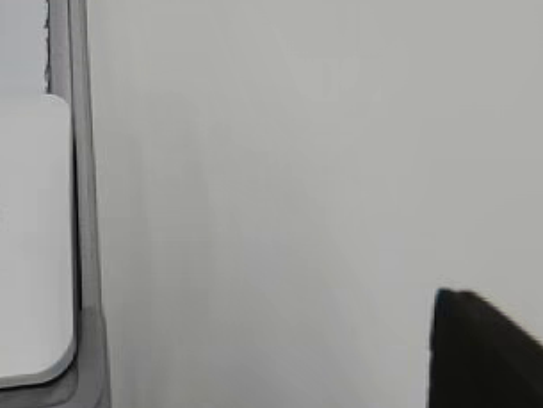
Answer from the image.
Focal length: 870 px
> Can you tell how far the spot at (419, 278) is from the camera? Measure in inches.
14.7 in
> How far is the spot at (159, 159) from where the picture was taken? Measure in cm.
40.0 cm
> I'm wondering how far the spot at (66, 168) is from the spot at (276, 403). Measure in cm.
12.3 cm
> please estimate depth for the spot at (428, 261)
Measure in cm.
37.8 cm
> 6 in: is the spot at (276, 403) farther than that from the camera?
yep
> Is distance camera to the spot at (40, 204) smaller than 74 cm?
yep
